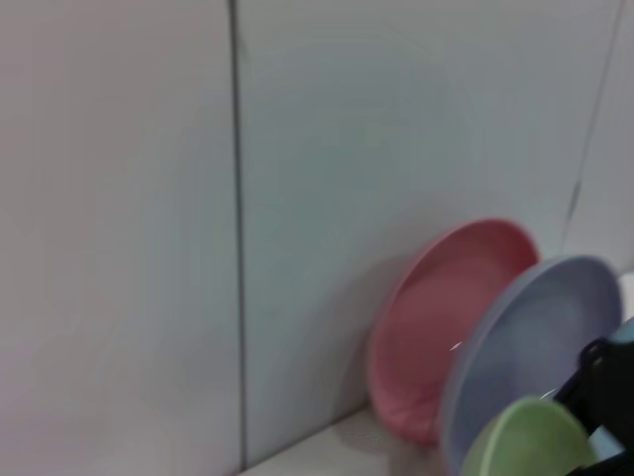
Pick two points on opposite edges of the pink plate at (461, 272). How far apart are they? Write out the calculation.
True size ≈ 18.2 cm
Edges: (384, 421), (496, 219)
Apparent size = √((496 − 384)² + (421 − 219)²) = 231 px
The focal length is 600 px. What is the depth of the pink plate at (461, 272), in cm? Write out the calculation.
Depth = focal length × true size / apparent size = 600 × 18.2 / 231 = 47.3 cm
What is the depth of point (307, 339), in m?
0.48
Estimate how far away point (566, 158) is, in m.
0.63
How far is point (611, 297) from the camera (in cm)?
47.6
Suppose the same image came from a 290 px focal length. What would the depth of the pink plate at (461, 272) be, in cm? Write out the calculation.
Depth = focal length × true size / apparent size = 290 × 18.2 / 231 = 22.8 cm
